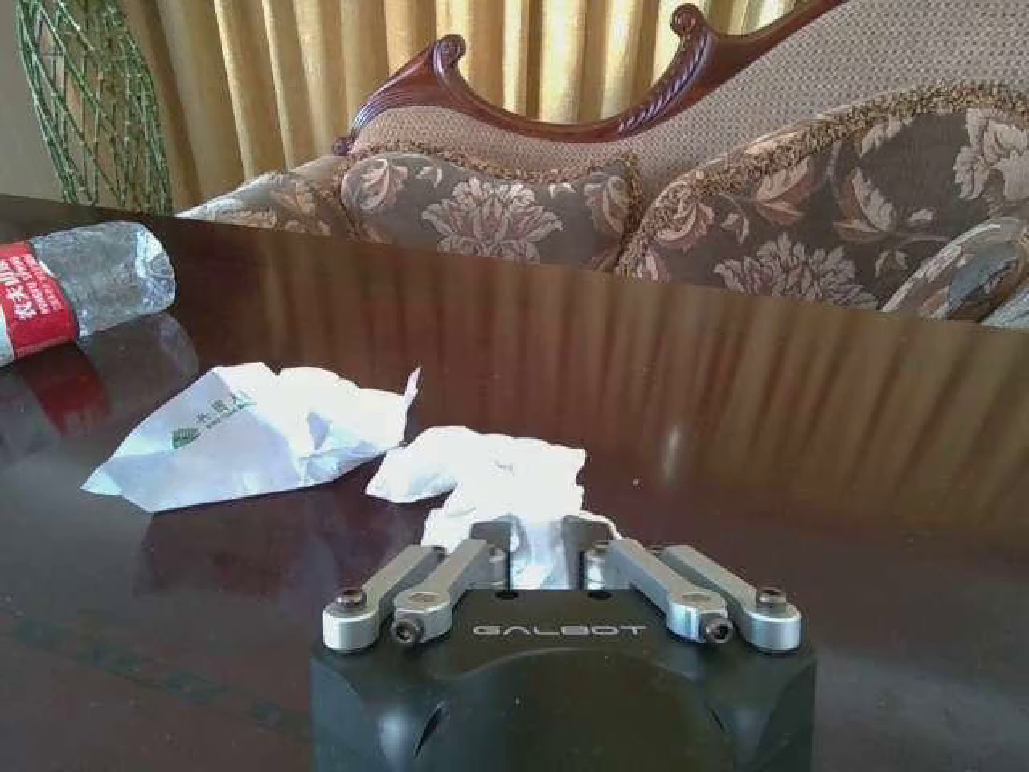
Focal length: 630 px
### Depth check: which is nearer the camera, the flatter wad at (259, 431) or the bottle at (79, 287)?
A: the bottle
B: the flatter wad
B

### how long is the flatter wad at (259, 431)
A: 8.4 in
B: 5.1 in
B

